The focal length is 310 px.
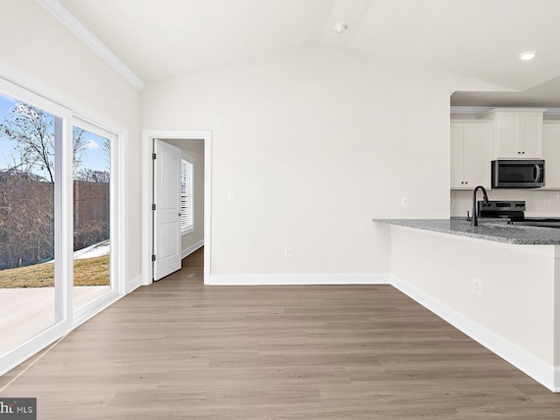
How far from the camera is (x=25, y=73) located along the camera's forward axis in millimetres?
2186

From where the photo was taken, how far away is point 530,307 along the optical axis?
200cm

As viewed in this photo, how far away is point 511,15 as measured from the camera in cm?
290

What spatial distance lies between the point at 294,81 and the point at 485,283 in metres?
3.21

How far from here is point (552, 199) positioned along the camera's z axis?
4954mm

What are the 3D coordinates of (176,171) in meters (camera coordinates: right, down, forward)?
(-1.62, -0.60, 4.93)

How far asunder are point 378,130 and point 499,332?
2.78 metres

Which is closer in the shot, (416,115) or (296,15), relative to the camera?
(296,15)

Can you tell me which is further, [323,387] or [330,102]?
[330,102]

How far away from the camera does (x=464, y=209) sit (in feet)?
15.7

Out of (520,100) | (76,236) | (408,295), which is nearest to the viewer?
(76,236)

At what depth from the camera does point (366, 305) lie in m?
3.35

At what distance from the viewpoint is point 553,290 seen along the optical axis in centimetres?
183

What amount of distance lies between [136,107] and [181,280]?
239 centimetres

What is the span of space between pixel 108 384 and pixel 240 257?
7.91 ft

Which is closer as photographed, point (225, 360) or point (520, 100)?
point (225, 360)

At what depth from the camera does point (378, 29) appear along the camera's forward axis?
368 centimetres

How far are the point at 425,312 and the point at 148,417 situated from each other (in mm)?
2622

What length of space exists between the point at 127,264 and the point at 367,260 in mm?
3063

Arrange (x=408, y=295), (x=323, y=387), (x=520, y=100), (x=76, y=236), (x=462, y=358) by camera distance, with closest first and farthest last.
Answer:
(x=323, y=387)
(x=462, y=358)
(x=76, y=236)
(x=408, y=295)
(x=520, y=100)

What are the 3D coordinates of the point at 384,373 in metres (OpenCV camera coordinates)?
(0.67, 1.04, 2.00)

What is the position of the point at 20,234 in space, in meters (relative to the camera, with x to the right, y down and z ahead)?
(-1.88, 0.17, 2.29)

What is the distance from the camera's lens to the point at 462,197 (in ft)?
15.6
